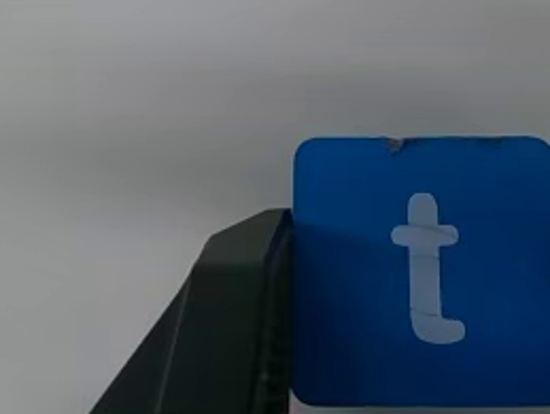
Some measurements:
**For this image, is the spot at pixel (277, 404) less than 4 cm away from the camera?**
nope

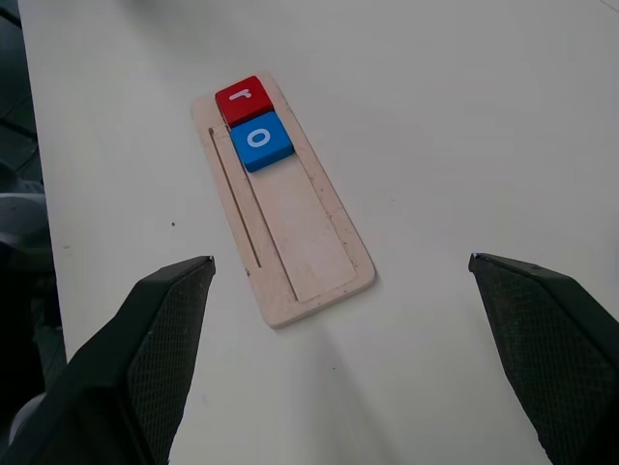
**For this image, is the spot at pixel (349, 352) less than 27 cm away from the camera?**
yep

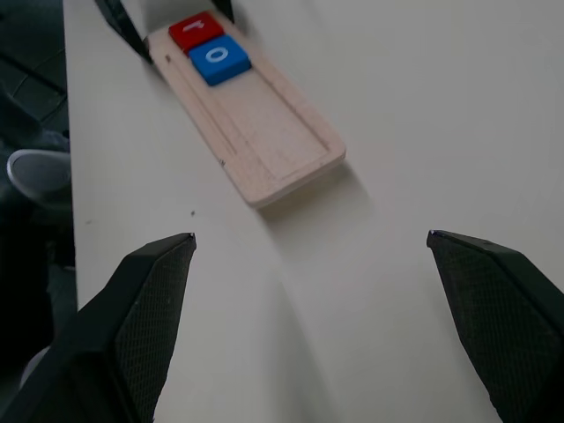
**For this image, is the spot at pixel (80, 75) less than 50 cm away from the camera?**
yep

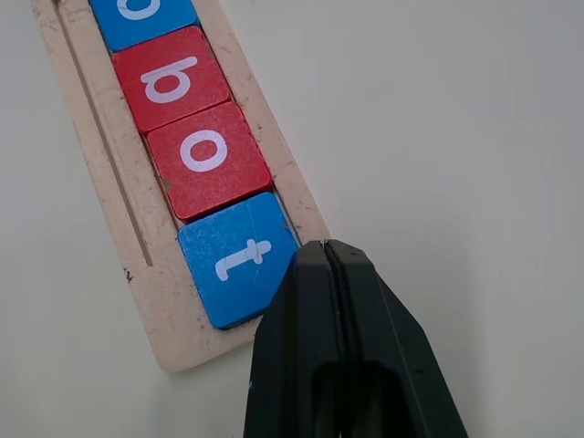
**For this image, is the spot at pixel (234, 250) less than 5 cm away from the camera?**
nope

